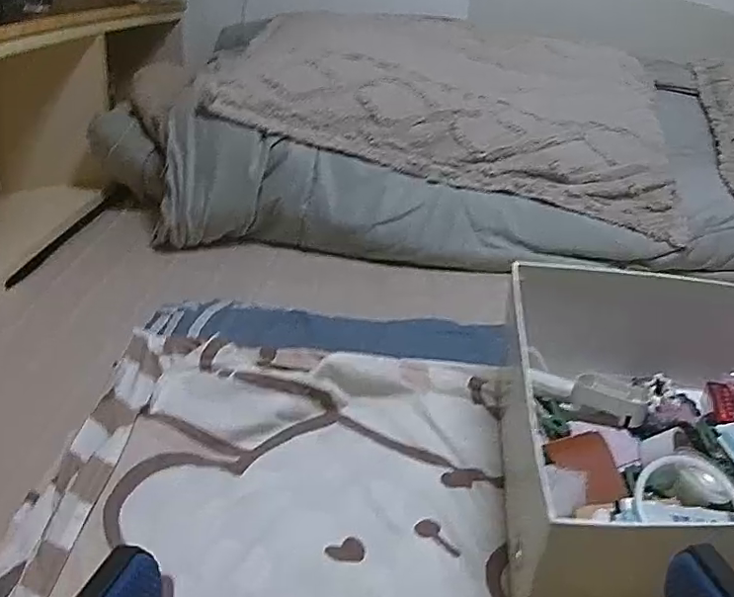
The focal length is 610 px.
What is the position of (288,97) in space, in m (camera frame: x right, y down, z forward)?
(-0.105, -0.269, 0.775)

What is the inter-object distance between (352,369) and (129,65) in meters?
0.976

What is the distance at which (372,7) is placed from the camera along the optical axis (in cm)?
109.1

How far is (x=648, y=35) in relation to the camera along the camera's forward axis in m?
1.039

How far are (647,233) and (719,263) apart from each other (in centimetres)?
13.8

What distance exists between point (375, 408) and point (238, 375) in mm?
115

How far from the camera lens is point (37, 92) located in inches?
33.28

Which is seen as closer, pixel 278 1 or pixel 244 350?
pixel 244 350

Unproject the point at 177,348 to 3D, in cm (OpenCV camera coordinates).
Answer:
(-16.7, 4.1, 51.5)

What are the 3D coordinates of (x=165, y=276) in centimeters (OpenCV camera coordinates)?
(-24.3, -3.1, 70.6)

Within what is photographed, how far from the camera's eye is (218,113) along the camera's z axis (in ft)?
2.452

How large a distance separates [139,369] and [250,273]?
27.1cm

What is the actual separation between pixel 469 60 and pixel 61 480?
2.729 feet

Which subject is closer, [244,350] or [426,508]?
[426,508]

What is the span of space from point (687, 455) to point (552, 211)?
1.574 ft

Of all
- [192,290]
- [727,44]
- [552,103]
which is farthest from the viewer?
[727,44]

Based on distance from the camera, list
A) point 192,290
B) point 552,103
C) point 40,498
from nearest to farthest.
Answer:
point 40,498 < point 192,290 < point 552,103

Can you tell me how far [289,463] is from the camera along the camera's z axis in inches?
17.09

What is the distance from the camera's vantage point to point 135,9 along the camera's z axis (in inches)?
35.14

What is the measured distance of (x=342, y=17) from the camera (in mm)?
995

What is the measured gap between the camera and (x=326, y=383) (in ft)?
1.612

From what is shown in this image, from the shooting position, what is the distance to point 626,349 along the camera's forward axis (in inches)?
19.55

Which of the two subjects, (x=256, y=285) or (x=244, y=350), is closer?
(x=244, y=350)
